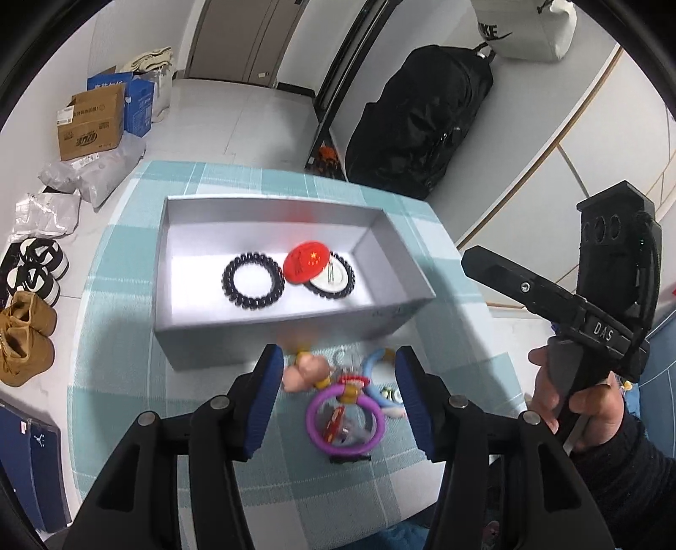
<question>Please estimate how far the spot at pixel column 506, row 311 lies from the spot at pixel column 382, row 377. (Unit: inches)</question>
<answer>44 inches.</answer>
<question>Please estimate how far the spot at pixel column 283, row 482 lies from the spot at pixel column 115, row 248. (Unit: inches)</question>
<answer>9 inches.</answer>
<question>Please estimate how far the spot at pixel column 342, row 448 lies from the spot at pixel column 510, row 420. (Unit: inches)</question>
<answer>5 inches.</answer>
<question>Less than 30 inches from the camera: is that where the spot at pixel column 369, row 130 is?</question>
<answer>Yes.</answer>
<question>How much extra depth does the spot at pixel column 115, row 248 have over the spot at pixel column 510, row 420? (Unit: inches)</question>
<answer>4 inches.</answer>
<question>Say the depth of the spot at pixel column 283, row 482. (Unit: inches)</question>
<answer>5 inches.</answer>
